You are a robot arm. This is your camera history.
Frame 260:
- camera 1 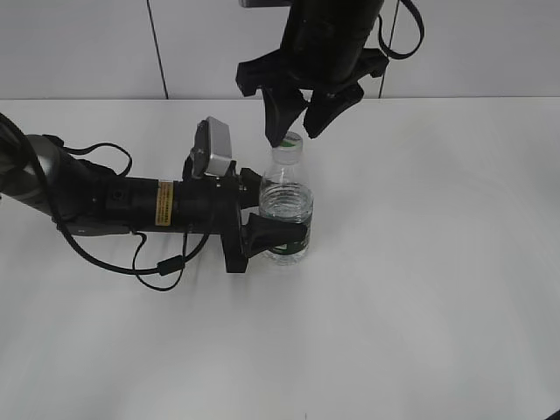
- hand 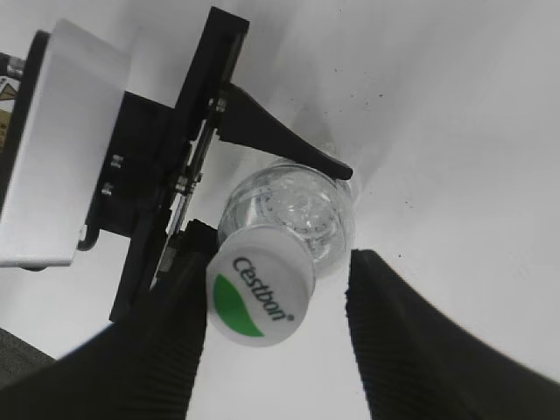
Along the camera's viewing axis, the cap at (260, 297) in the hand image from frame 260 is 114 millimeters out.
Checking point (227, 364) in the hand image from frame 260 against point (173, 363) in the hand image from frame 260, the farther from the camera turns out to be point (227, 364) in the hand image from frame 260.
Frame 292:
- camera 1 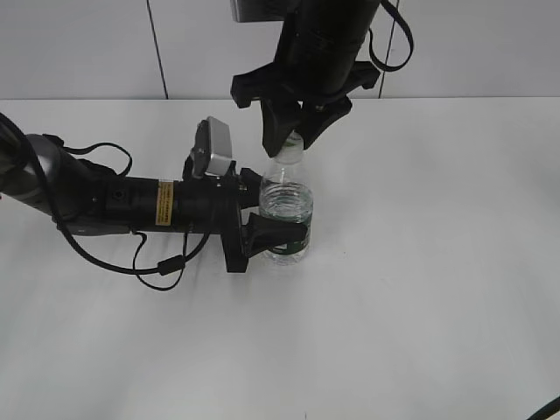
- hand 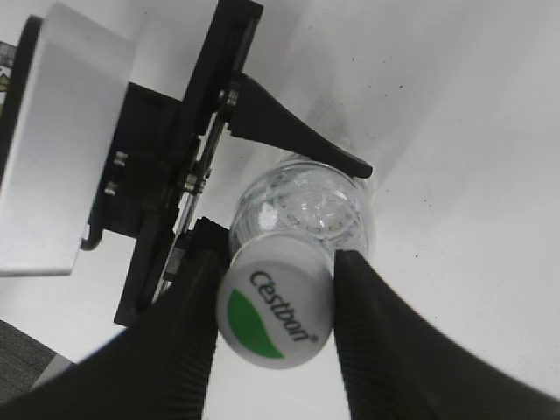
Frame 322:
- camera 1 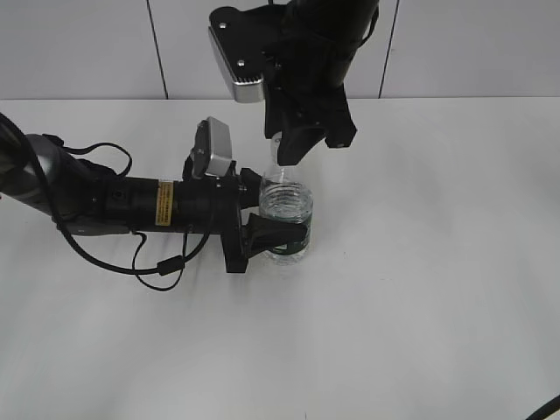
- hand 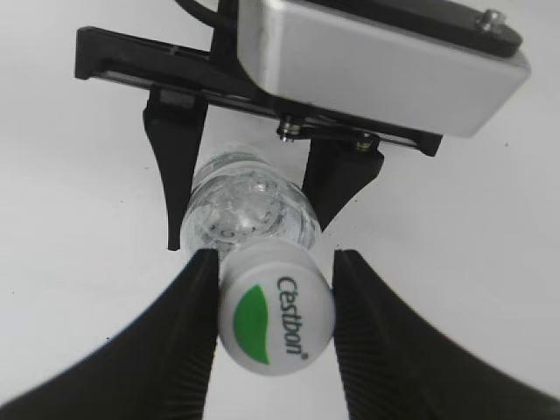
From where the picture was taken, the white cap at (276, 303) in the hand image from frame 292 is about 104 millimeters away.
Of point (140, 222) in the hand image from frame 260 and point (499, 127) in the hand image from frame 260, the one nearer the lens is point (140, 222) in the hand image from frame 260.
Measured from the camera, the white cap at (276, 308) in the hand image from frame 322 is 104 millimeters away.
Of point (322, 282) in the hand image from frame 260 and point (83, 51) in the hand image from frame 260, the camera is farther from point (322, 282) in the hand image from frame 260.
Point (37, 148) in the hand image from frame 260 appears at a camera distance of 114 millimeters.
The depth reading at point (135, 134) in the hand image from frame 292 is 161 millimeters.
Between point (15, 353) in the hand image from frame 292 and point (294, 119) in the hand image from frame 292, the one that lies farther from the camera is point (15, 353) in the hand image from frame 292.
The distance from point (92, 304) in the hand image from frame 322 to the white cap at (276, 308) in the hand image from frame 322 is 210 millimeters.
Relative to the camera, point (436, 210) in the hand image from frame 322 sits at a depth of 297 millimeters.
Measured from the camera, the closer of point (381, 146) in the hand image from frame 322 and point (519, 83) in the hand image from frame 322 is point (519, 83) in the hand image from frame 322.
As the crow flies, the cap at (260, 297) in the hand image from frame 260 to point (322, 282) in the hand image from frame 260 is 187 millimeters.
